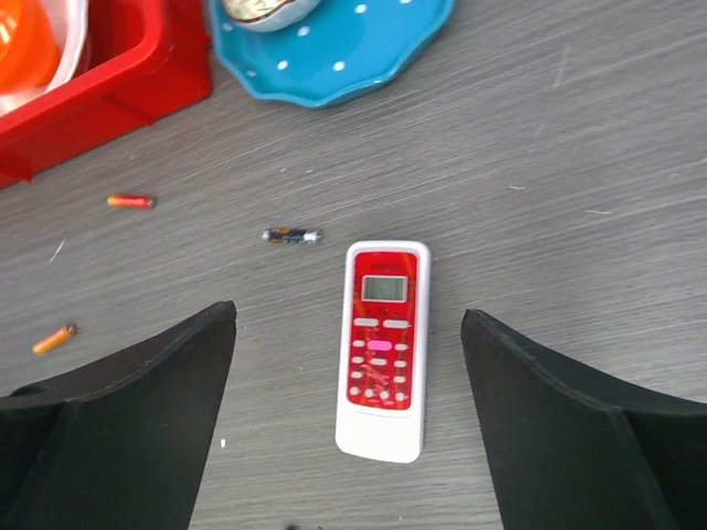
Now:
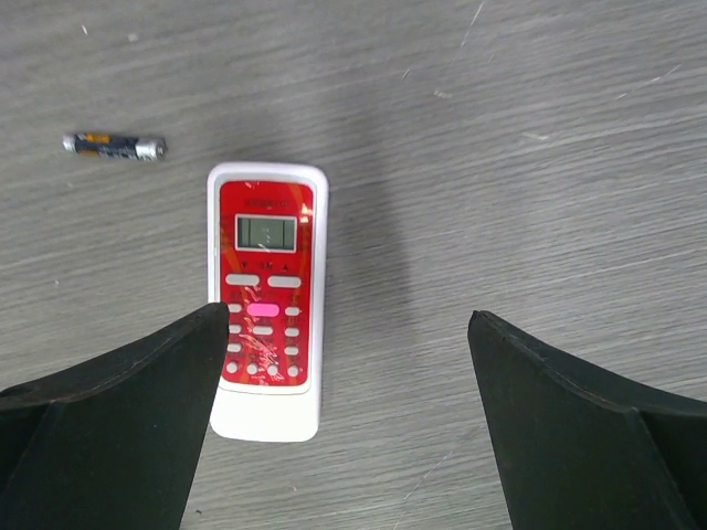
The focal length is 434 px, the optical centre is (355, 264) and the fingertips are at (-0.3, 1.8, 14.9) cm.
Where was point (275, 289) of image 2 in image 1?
[389, 330]
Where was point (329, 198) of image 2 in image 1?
[432, 264]
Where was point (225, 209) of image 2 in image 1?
[357, 272]
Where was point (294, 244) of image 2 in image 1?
[403, 296]
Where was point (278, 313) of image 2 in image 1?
[391, 348]
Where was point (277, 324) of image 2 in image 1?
[389, 357]
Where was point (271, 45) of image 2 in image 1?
[394, 167]
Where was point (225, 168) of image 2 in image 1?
[359, 244]
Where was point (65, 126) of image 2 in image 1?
[265, 225]
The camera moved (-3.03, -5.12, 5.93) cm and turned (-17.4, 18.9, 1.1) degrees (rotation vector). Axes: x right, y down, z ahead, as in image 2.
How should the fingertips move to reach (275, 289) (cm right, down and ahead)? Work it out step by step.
Match in image 1: (389, 330)
Lens distortion: small
Corrected for the turn = (389, 330) rotated by (17.4, -18.9, -1.1) degrees = (242, 197)
Parallax in y = 197 - 289 = -92 px
Pixels from centre = 197 - 264 = -67 px
Depth = (focal length × move down - pixels from centre × move ahead) / parallax = (434 × (-5.12) - (-67) × 5.93) / (-92) = (-2222.08 - (-397.31)) / (-92) = -1824.77 / (-92) = 19.8 cm
Right of the camera = (x - centre x) × depth / focal length = (275 - 355) × 19.8 / 434 = -3.6 cm
Down from the camera = (y - centre y) × depth / focal length = (289 - 264) × 19.8 / 434 = 1.1 cm
Offset = (right, down, depth) - fingertips = (-3.6, 1.1, 19.8) - (-0.3, 1.8, 14.9) = (-3.3, -0.7, 4.9) cm
Between the fingers? no
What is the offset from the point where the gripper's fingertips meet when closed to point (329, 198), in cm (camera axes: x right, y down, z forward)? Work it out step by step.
Match in image 1: (432, 264)
Lens distortion: small
Corrected for the turn = (432, 264) rotated by (17.4, -18.9, -1.1) degrees = (285, 127)
Parallax in y = 127 - 198 = -71 px
Pixels from centre = 127 - 264 = -137 px
Depth = (focal length × move down - pixels from centre × move ahead) / parallax = (434 × (-5.12) - (-137) × 5.93) / (-71) = (-2222.08 - (-812.41)) / (-71) = -1409.67 / (-71) = 19.9 cm
Right of the camera = (x - centre x) × depth / focal length = (329 - 355) × 19.9 / 434 = -1.2 cm
Down from the camera = (y - centre y) × depth / focal length = (198 - 264) × 19.9 / 434 = -3.0 cm
Offset = (right, down, depth) - fingertips = (-1.2, -3.0, 19.9) - (-0.3, 1.8, 14.9) = (-0.9, -4.8, 5.0) cm
Between the fingers? no
